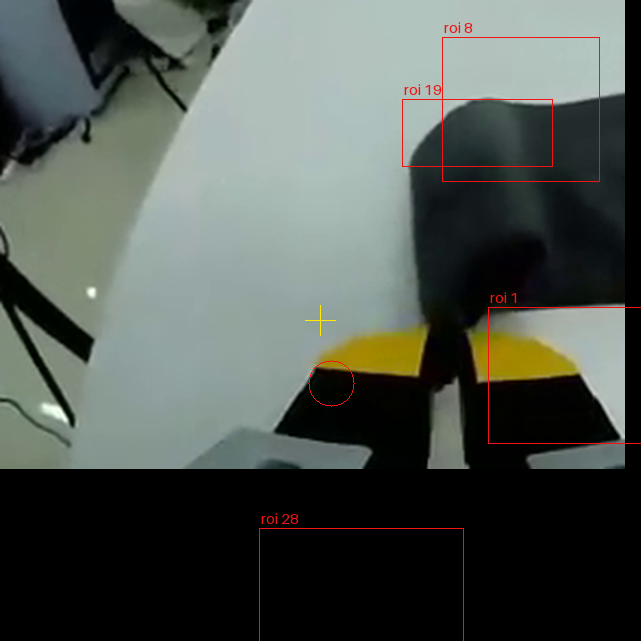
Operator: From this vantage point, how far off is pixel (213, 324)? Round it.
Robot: 18 centimeters
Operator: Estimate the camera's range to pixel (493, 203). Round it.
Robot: 15 centimeters
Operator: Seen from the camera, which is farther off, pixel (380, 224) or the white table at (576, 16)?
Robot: The white table at (576, 16)
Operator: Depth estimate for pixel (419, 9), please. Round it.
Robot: 29 centimeters
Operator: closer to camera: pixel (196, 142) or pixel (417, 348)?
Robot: Pixel (417, 348)
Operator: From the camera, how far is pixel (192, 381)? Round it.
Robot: 17 centimeters
